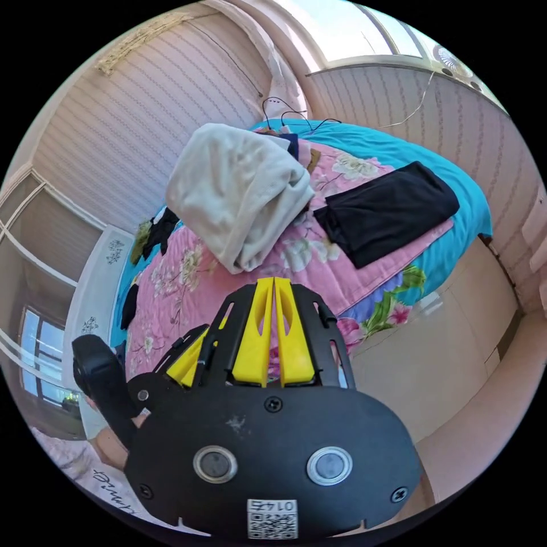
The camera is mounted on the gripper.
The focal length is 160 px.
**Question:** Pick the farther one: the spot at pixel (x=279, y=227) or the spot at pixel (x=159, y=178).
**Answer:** The spot at pixel (x=159, y=178) lies farther out.

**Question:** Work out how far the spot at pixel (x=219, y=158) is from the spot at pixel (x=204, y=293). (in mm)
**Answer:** Estimated: 435 mm.

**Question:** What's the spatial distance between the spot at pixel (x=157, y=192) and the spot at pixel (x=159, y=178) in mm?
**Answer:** I get 214 mm.

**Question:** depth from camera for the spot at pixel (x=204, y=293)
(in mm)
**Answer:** It's about 549 mm away.

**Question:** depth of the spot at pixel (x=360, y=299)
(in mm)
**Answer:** Depth: 318 mm.

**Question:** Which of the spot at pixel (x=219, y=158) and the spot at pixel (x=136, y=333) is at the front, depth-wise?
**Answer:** The spot at pixel (x=219, y=158), I think.

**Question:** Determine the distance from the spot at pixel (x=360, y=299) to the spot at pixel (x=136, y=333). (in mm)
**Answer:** Estimated: 1211 mm.

